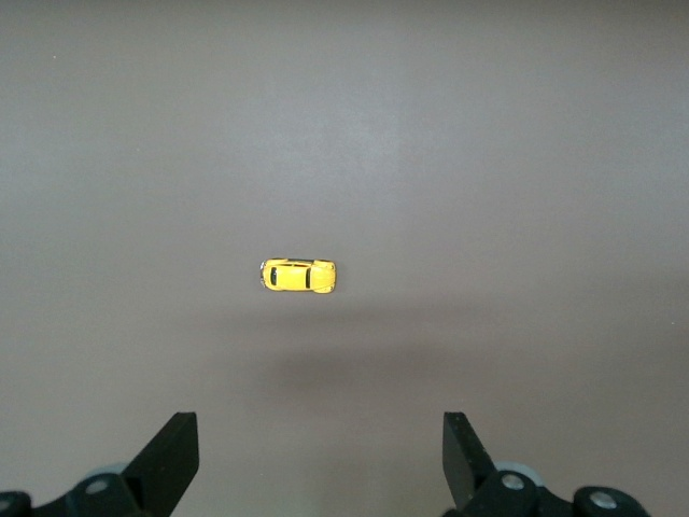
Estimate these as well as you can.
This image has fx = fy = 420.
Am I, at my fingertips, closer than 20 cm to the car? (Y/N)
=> N
